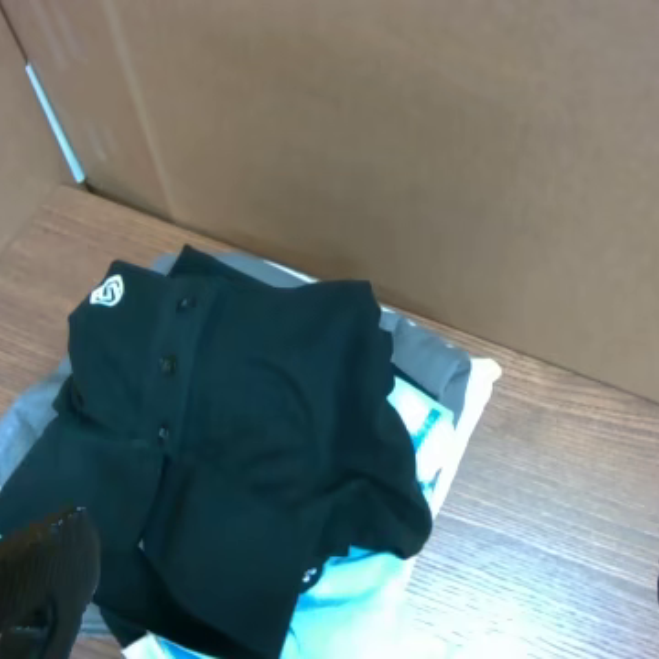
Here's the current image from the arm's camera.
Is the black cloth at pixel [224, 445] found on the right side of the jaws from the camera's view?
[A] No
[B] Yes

A

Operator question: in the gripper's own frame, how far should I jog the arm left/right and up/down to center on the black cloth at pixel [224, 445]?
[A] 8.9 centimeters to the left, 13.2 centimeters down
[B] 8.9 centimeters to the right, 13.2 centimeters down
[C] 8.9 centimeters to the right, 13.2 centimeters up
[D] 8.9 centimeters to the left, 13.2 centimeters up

A

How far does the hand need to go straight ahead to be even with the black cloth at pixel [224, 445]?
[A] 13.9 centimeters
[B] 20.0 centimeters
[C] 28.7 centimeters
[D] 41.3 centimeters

B

